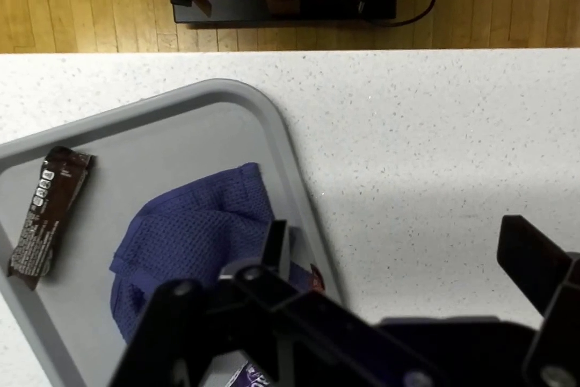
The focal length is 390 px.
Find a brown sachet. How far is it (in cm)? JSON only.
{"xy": [51, 215], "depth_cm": 34.7}
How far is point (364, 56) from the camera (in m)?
0.36
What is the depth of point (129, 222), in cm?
37.9
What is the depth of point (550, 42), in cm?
123.1
